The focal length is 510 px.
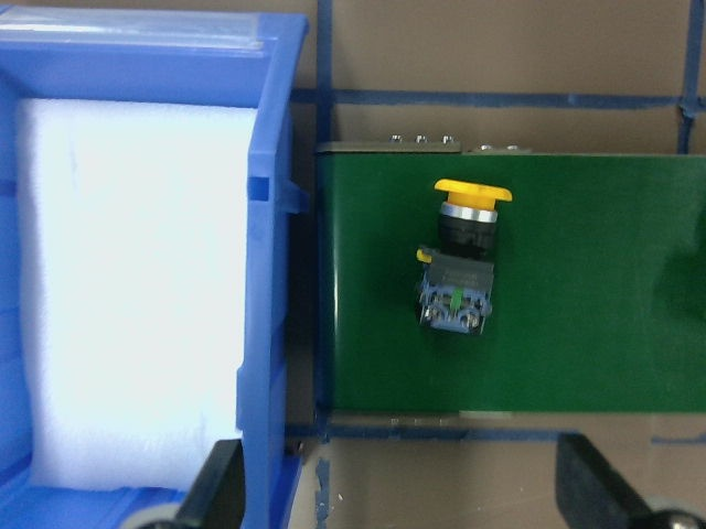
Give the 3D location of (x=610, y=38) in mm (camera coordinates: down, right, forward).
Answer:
(-153, 170, 341)

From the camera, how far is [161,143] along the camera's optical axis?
0.32m

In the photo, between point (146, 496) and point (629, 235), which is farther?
point (146, 496)

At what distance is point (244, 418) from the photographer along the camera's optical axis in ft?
0.76

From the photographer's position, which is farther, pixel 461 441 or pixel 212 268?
pixel 461 441

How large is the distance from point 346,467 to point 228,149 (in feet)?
0.78

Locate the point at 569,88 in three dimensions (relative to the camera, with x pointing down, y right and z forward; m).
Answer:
(-0.120, 0.144, 0.345)

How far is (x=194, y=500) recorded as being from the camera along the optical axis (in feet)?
0.37

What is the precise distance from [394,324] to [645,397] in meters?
0.15

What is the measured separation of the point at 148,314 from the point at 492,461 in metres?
0.26

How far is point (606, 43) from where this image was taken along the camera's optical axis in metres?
0.34

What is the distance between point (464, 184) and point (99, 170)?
225mm

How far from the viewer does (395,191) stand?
0.28 metres

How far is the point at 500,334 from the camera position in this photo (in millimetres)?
285

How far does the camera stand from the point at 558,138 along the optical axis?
0.35 meters

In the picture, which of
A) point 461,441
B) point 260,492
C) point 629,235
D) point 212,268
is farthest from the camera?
point 461,441

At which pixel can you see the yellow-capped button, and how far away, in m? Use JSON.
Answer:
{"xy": [462, 266], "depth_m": 0.276}

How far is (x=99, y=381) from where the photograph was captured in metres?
0.33
